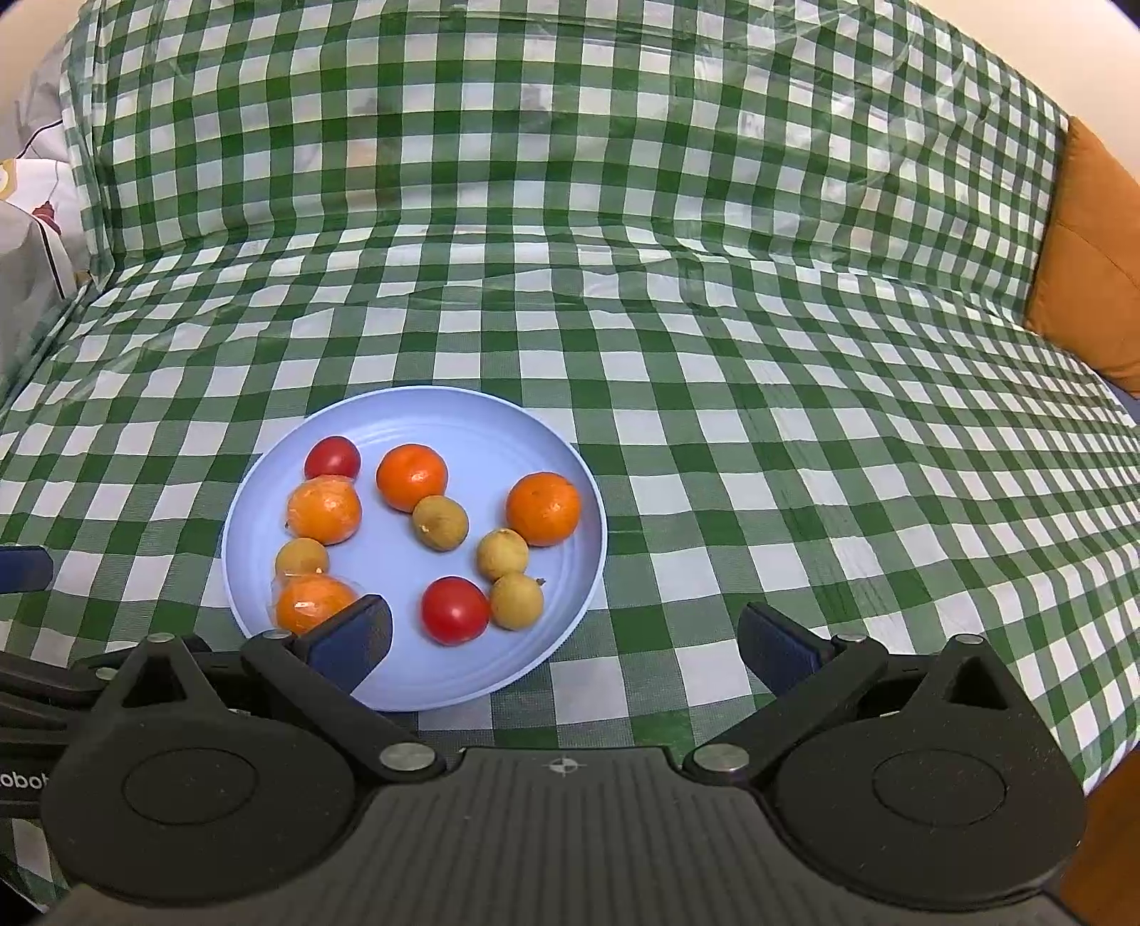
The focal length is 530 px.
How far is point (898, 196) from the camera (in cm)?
53.5
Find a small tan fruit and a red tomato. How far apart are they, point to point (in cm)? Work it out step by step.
Small tan fruit: at (441, 526), depth ~ 26.0 cm
Red tomato: at (453, 609), depth ~ 22.9 cm
Difference in the image plane ~ 3.7 cm
Depth difference = 26.0 - 22.9 = 3.1 cm
Distance = sqrt(difference in the image plane**2 + depth difference**2) = sqrt(3.7**2 + 3.1**2) = 4.8 cm
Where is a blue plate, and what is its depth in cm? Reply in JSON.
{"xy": [489, 441], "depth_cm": 32.0}
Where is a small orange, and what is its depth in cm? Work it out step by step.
Location: (543, 506)
Edges: (516, 484), (571, 533)
Size in pixels = sqrt((571 - 516)**2 + (533 - 484)**2) = 74 px
Real size ~ 3.8 cm
Distance = focal length * real size / size in pixels = 530 * 3.8 / 74 = 27.2 cm
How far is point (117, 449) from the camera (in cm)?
28.8
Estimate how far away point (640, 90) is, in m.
0.461
